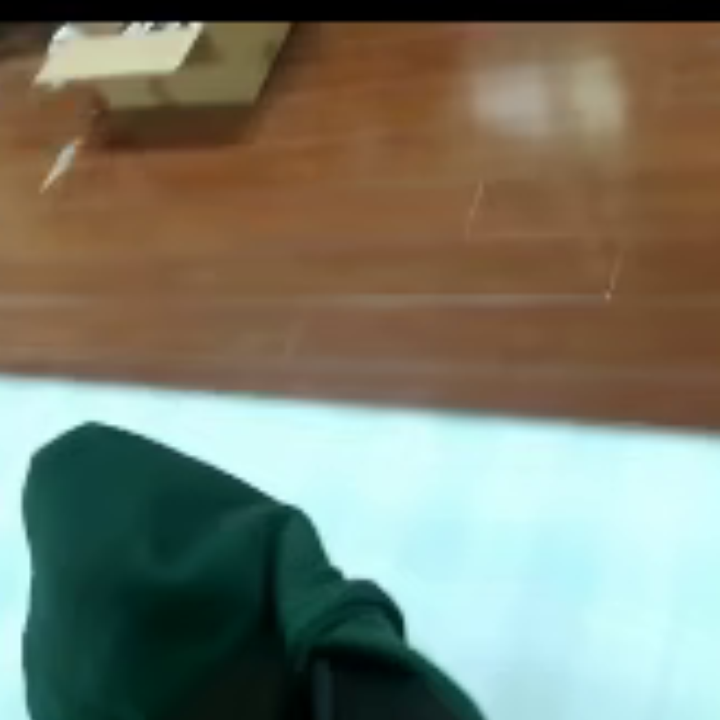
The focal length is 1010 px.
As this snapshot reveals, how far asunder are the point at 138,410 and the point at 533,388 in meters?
0.287

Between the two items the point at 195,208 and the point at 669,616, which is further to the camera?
the point at 195,208

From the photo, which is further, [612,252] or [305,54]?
[305,54]

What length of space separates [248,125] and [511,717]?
22.08 inches

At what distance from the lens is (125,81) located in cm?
93.3

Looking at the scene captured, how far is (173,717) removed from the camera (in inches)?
5.41

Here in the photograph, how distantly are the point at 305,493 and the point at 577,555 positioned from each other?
0.175 meters

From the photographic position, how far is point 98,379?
30.08 inches

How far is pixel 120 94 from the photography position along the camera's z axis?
95.4 centimetres

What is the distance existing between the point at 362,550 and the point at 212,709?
1.459 feet

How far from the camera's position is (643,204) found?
0.655 m

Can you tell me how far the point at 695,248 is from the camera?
621 mm

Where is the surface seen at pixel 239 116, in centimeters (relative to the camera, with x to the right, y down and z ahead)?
(-10.4, -20.9, 88.4)

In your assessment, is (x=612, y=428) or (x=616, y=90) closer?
(x=612, y=428)

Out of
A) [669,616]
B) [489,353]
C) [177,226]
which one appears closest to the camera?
[669,616]

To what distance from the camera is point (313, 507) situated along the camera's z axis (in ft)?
2.016

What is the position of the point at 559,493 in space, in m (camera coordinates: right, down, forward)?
(0.110, 0.074, 0.558)

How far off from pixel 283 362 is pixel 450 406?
135 mm

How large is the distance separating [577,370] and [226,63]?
1.548 ft

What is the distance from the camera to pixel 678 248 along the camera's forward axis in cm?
62.6

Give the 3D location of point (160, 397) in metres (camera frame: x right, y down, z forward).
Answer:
(-0.144, 0.027, 0.722)

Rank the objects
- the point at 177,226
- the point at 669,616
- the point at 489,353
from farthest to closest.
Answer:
the point at 177,226
the point at 489,353
the point at 669,616

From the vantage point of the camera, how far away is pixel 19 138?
101.3cm
